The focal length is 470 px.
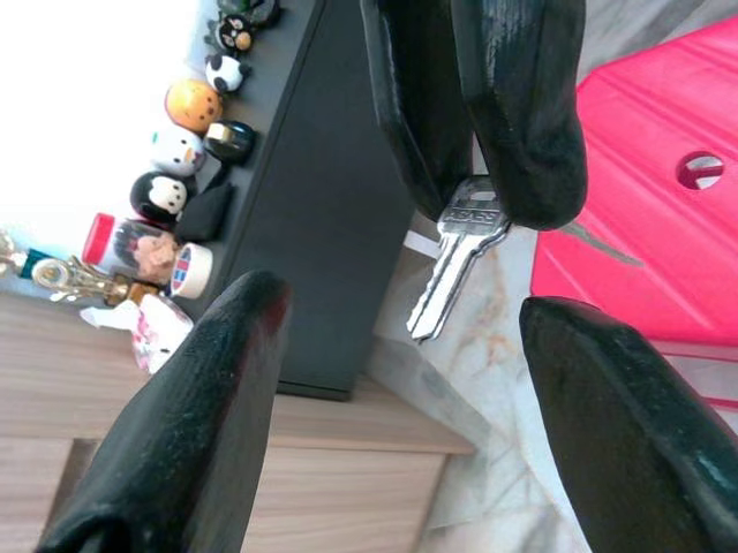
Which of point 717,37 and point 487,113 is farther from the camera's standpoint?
point 717,37

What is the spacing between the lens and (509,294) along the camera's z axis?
975 millimetres

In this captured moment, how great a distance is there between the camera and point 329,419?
81.5 cm

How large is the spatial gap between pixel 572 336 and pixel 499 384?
0.909m

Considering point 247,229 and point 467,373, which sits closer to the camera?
point 247,229

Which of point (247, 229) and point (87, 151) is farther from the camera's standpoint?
point (87, 151)

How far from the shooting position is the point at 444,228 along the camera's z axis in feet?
0.364

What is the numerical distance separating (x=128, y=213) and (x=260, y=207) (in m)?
0.436

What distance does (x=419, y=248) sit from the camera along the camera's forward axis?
3.560 ft

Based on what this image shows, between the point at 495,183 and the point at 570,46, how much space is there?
2.7 centimetres

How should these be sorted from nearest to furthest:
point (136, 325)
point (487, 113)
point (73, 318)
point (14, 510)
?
point (487, 113) < point (14, 510) < point (136, 325) < point (73, 318)

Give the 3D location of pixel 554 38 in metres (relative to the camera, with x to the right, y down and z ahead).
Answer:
(0.030, -0.039, 0.077)

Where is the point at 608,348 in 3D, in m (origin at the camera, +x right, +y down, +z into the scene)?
(0.036, 0.011, 0.071)

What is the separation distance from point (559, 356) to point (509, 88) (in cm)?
4.8

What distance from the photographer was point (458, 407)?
3.279ft

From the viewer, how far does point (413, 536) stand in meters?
0.888

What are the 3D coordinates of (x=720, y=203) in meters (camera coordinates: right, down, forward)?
(0.240, -0.050, 0.319)

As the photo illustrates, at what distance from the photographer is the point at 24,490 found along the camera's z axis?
0.496 m

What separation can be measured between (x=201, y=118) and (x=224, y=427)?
3.391 feet

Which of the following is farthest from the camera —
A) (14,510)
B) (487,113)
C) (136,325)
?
(136,325)

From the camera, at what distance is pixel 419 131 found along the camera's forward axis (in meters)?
0.105

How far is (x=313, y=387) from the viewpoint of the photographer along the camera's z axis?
2.891 ft
